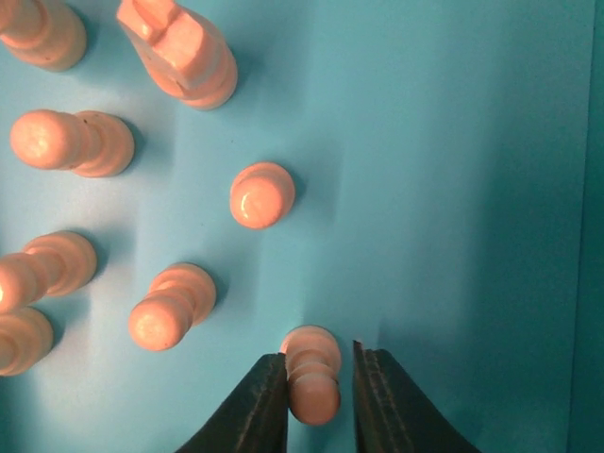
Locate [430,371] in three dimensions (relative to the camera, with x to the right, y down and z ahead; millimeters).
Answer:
(37, 41, 112)

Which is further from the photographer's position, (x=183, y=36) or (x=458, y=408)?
(x=458, y=408)

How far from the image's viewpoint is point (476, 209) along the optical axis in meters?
0.11

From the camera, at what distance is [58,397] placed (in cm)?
11.1

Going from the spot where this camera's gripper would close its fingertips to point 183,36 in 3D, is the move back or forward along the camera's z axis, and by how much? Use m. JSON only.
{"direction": "back", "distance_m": 0.029}

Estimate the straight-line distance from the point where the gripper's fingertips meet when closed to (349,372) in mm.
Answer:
19

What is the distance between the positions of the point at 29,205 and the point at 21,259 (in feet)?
0.08

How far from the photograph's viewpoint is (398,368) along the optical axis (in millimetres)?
79

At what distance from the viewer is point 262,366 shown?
3.25 inches

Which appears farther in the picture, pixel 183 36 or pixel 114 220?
pixel 114 220

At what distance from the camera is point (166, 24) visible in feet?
0.21

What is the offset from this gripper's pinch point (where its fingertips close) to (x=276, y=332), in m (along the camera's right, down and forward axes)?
(-0.013, -0.006, 0.015)

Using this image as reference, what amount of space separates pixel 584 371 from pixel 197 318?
10.6 centimetres

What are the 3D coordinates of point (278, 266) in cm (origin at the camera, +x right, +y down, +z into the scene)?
(-0.6, 1.1, 10.7)

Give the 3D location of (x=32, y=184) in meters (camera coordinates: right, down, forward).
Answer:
(-0.067, -0.010, 0.103)

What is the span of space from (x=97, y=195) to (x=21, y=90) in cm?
3.0

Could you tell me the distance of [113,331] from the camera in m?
0.11

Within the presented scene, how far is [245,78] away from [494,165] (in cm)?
6.8

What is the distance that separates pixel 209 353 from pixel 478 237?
7.9 centimetres

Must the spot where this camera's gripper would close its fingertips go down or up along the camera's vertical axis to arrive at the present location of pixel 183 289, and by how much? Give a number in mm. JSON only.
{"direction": "up", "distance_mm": 20}

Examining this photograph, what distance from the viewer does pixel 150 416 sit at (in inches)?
4.43

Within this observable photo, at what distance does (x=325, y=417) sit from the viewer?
0.09 meters

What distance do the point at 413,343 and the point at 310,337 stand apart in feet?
0.10

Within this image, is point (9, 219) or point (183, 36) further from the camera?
point (9, 219)

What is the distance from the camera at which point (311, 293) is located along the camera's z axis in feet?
0.36
